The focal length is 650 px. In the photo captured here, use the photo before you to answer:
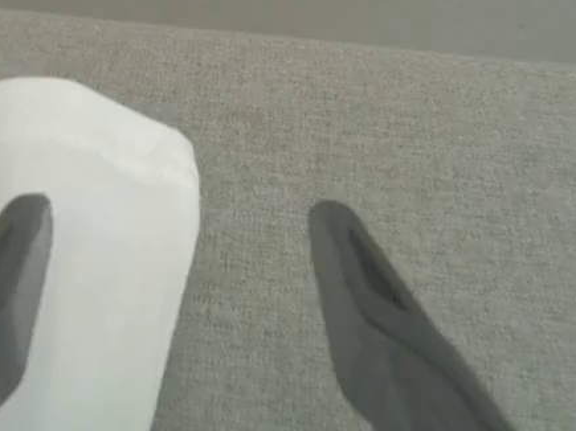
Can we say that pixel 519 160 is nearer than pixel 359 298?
No

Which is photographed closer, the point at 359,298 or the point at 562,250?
the point at 359,298

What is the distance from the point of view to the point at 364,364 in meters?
0.088

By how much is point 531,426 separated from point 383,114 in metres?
0.083

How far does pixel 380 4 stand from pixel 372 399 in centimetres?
61.5

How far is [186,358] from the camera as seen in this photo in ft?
0.472

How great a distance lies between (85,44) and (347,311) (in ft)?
0.425

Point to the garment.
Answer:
(49,131)

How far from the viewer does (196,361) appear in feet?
0.473

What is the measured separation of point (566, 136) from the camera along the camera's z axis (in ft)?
0.643

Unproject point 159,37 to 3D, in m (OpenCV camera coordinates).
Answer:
(-0.038, -0.053, 0.189)

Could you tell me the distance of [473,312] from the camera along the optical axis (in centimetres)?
16.2

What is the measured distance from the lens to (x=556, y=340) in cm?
16.3

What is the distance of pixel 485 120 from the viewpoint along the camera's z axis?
0.192 m

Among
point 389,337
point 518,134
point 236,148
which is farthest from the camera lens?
point 518,134

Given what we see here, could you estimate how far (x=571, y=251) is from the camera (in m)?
0.174

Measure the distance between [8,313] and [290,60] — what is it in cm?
13.1

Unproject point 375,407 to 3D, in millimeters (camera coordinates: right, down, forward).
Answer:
(10, 23, 85)
